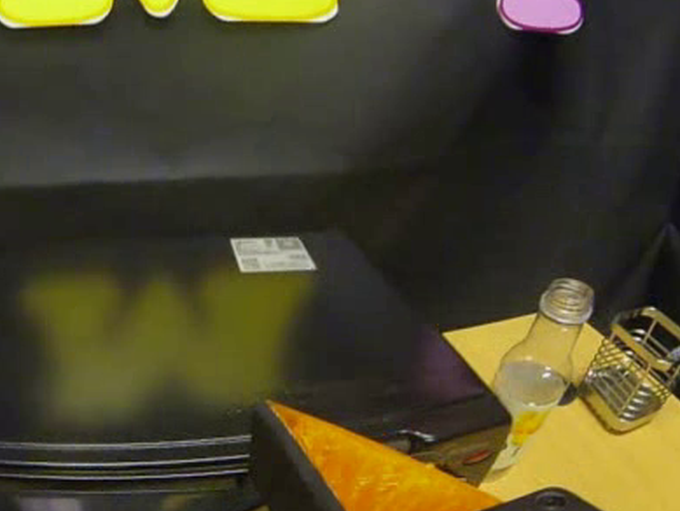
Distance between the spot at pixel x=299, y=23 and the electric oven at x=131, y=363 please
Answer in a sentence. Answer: The distance separating the spot at pixel x=299, y=23 and the electric oven at x=131, y=363 is roughly 39.3 centimetres.
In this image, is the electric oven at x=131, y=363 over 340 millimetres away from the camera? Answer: No.
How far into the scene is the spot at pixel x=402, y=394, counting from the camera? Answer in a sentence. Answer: In this image, the depth of the spot at pixel x=402, y=394 is roughly 22.1 centimetres.
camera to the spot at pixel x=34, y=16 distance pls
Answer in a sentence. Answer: The range from the camera to the spot at pixel x=34, y=16 is 36.9 centimetres.
